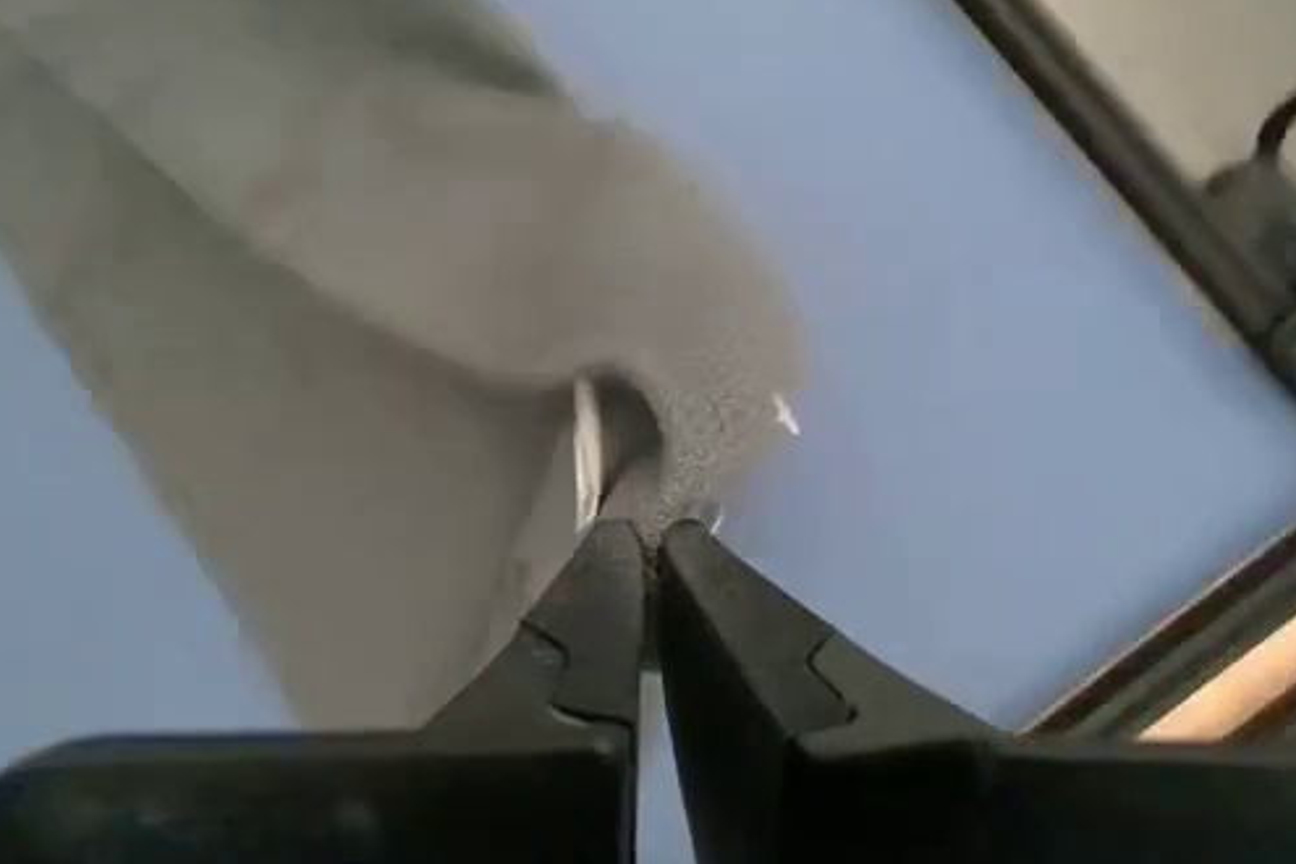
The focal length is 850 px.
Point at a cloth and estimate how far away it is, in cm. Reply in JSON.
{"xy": [339, 242], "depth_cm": 39.0}
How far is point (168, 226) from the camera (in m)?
0.411
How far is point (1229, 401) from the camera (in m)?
0.397
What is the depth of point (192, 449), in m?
0.409
